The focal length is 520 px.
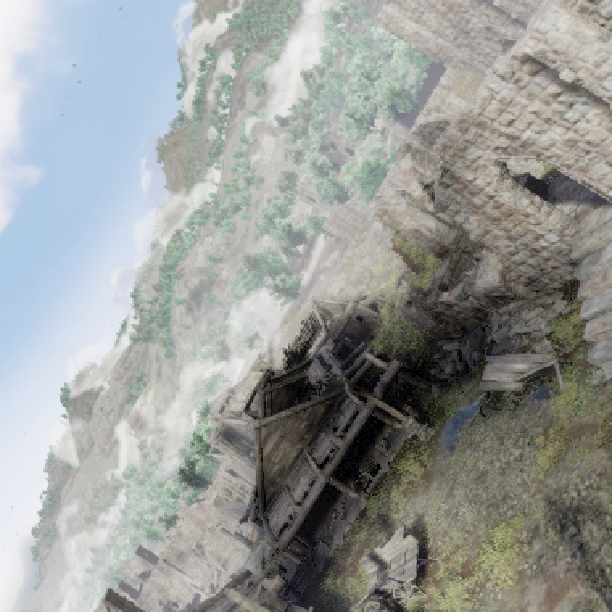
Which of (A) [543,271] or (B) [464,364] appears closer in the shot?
(A) [543,271]

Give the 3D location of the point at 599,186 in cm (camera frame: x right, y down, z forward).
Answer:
(931, -388, 1755)

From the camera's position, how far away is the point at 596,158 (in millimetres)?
16873

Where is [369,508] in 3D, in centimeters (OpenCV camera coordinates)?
(296, 978, 2571)

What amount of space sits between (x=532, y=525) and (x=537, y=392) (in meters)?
5.16

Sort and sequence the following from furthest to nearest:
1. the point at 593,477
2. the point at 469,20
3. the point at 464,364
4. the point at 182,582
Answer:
the point at 182,582 → the point at 469,20 → the point at 464,364 → the point at 593,477

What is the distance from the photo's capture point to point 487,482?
19.1 m

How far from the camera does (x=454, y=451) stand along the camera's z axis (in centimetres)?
2227

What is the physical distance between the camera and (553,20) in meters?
14.0

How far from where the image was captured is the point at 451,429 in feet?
77.6

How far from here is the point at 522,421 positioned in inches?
761

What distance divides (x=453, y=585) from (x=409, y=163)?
2224 centimetres

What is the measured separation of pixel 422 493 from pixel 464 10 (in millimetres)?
29782

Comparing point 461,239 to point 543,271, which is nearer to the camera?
point 543,271

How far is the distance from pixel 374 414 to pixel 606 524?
1418cm

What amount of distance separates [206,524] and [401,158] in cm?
6532

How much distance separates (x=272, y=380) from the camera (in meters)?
43.3

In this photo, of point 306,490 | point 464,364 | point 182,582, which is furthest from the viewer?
point 182,582

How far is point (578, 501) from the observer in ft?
48.9

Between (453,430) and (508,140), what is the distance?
12333 mm

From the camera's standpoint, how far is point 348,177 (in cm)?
7046

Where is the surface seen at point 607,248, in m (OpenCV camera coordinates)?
(9.81, -1.92, 18.07)

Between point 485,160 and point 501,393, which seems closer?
point 485,160
